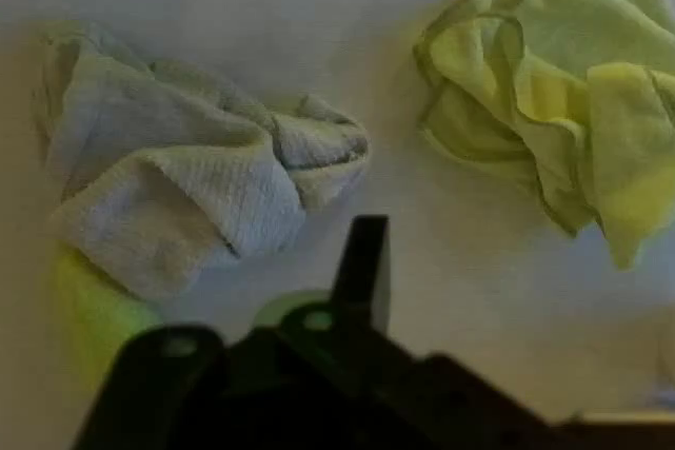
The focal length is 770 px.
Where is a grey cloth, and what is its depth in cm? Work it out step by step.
Location: (185, 171)
Edges: (48, 143), (304, 221)
Size in pixels = sqrt((304 - 48)^2 + (221 - 143)^2) = 268 px
Real size: about 14.9 cm
Depth = focal length * real size / size in pixels = 770 * 14.9 / 268 = 42.8 cm
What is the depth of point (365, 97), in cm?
50.2
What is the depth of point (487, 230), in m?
0.528
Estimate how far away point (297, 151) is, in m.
0.458
